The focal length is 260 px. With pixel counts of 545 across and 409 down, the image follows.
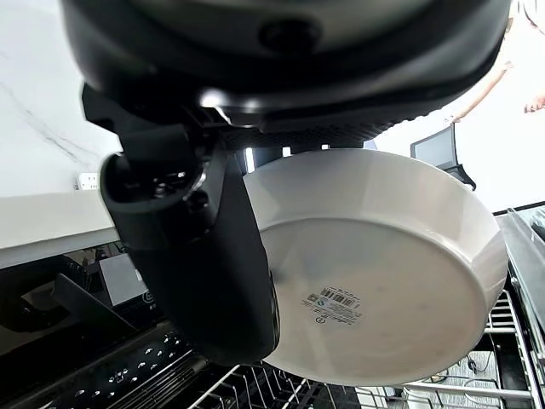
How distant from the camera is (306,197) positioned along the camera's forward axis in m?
0.096

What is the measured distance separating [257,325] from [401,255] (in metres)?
0.058

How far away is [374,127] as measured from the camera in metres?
0.067

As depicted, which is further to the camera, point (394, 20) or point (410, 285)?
point (410, 285)

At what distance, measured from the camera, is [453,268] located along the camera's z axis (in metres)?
0.093

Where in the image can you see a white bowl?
[383,273]

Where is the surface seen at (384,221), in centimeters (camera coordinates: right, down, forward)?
(3.8, 0.2, 8.7)

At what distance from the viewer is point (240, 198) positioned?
0.065 m

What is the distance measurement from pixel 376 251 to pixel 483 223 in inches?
1.82

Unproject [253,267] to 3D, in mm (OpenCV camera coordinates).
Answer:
(-5, 15, 69)

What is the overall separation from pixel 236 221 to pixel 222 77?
0.100 ft

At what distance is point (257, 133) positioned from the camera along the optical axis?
6.6cm

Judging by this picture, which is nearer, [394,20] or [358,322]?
[394,20]

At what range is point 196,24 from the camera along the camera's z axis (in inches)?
1.57

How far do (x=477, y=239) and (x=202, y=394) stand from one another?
356 millimetres

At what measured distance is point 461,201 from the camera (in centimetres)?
9.7

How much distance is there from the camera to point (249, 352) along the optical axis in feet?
0.260

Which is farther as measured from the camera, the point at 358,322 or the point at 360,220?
the point at 358,322
